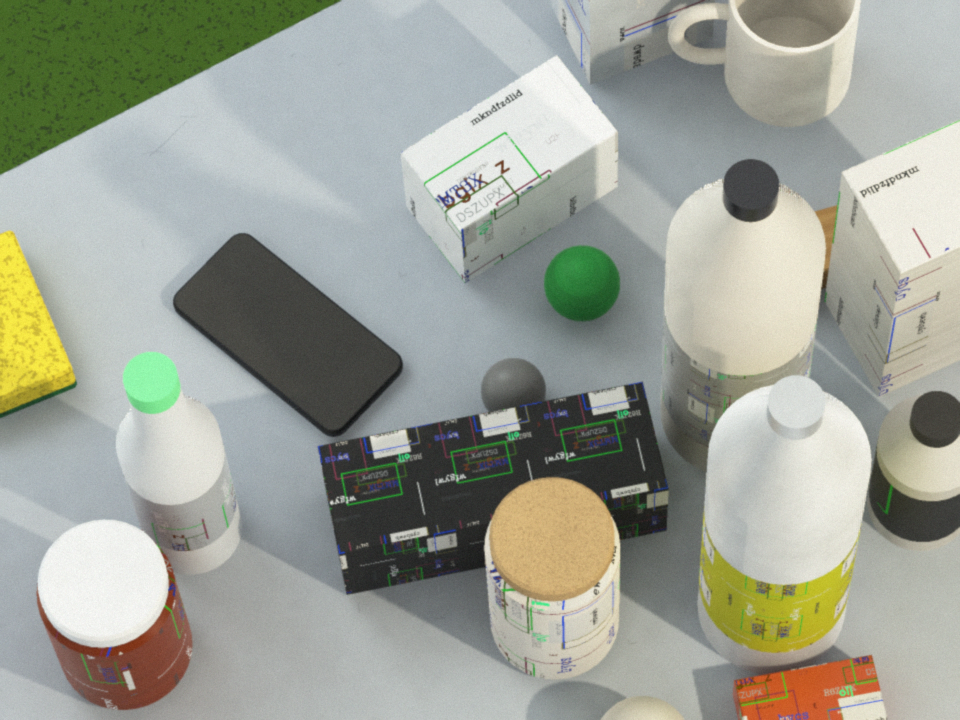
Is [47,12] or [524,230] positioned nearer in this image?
[524,230]

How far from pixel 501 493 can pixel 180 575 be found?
0.21 metres

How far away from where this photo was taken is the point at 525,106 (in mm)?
2264

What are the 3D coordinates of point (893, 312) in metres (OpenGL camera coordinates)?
(0.240, 0.028, -2.147)

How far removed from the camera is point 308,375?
227.1 centimetres

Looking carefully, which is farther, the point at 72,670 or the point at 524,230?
the point at 524,230

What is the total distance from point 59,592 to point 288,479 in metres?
0.21

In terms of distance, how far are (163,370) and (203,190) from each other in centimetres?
32.2

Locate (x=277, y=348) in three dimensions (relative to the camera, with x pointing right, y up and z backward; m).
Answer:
(-0.125, 0.007, -2.278)

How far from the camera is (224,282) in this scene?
7.538 ft

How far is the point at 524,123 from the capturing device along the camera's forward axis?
88.93 inches

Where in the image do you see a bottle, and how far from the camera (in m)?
(736, 299), 2.024 m

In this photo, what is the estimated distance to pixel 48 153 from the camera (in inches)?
92.37

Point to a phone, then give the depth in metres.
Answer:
(288,334), 2.282 metres

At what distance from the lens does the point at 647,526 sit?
2217 millimetres

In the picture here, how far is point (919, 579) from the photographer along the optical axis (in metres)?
2.21

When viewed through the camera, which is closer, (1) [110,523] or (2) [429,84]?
(1) [110,523]

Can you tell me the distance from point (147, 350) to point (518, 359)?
233mm

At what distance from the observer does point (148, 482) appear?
6.893 ft
